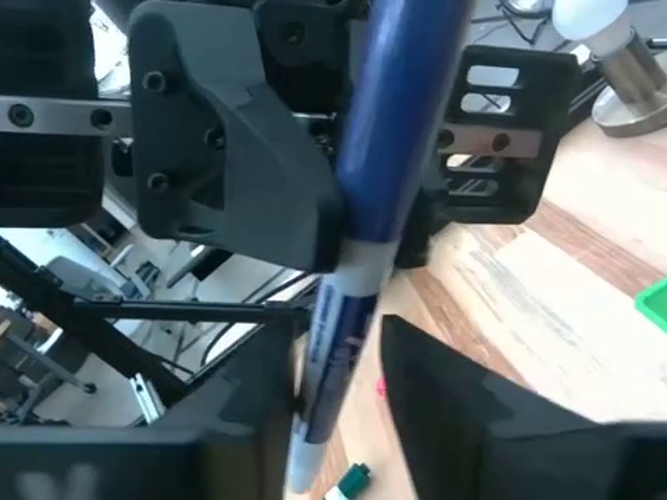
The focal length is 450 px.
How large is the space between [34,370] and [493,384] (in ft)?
14.37

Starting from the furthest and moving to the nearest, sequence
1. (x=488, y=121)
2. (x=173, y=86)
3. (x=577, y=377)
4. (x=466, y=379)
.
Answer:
1. (x=577, y=377)
2. (x=488, y=121)
3. (x=173, y=86)
4. (x=466, y=379)

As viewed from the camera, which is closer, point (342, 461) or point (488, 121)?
point (488, 121)

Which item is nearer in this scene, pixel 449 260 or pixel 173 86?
pixel 173 86

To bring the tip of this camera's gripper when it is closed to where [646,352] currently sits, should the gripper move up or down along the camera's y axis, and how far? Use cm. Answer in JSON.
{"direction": "down", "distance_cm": 4.8}

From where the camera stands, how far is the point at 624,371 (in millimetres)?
312

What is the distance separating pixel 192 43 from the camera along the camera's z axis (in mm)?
99

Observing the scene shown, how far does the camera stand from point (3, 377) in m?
3.35

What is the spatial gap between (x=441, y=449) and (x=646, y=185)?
438mm

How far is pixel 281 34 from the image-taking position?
12.7 centimetres

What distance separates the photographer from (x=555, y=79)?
14.9 cm

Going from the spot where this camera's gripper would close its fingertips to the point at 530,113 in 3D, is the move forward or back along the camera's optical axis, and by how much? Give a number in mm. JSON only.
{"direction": "forward", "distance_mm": 45}

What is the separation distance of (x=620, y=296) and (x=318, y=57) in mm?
323

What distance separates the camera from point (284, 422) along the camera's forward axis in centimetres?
8.1

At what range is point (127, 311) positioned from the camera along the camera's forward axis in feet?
1.82

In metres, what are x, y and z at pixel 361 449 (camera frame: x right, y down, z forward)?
(0.025, 0.178, 0.405)

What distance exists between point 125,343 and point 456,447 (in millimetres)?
607

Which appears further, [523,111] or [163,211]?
[523,111]

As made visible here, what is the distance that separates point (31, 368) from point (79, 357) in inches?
15.51

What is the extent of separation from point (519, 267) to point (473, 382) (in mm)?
402

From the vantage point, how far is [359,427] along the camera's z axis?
1.395 feet

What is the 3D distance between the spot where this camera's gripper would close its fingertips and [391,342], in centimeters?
1.8

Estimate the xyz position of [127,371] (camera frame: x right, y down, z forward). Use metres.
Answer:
(-0.283, 0.166, 0.592)

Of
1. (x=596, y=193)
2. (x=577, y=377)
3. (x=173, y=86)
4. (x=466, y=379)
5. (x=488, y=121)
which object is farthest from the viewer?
(x=596, y=193)

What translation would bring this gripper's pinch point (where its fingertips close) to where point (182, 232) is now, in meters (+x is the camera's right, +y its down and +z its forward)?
(-0.042, -0.024, 0.010)

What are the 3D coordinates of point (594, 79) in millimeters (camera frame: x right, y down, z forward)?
(308, -203, 561)

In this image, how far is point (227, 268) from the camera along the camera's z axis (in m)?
1.06
